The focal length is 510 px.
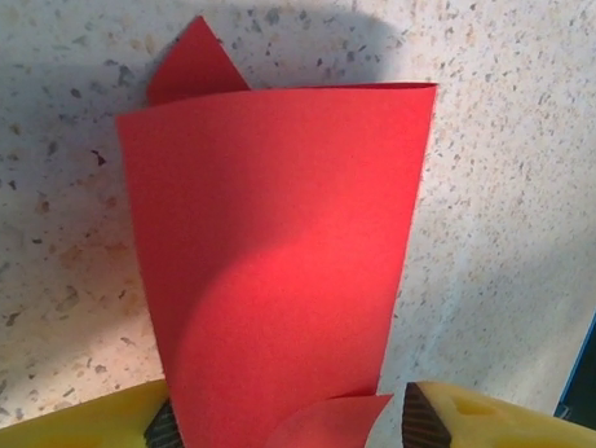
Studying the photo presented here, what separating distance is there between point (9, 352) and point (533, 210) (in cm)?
26.7

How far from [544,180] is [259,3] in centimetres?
22.9

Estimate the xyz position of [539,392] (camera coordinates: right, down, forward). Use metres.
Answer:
(0.237, 0.165, 0.494)

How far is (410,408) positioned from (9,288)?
73 mm

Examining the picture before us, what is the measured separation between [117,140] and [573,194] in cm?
32.3

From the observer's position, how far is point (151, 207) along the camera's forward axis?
8.4 cm

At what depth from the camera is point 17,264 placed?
86mm

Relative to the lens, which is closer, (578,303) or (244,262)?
(244,262)

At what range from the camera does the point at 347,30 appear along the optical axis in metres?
0.125

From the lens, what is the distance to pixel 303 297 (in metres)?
0.126

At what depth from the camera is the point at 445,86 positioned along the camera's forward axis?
0.168 m

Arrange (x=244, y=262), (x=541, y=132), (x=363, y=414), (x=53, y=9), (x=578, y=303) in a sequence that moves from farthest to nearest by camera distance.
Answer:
1. (x=578, y=303)
2. (x=541, y=132)
3. (x=363, y=414)
4. (x=244, y=262)
5. (x=53, y=9)

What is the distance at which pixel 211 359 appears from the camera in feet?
0.339

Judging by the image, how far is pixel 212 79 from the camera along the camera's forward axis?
0.331ft

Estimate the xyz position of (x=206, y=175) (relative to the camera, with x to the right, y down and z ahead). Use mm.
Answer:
(-16, -9, 90)

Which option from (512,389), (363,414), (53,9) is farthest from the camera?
(512,389)

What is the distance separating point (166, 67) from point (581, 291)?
483 millimetres

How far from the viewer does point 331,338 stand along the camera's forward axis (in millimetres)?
142

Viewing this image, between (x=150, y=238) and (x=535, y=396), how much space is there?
0.497 m

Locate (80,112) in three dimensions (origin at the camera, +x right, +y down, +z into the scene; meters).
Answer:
(-0.037, -0.019, 0.085)

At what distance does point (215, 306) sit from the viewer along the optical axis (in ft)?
0.330

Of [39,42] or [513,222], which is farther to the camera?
[513,222]
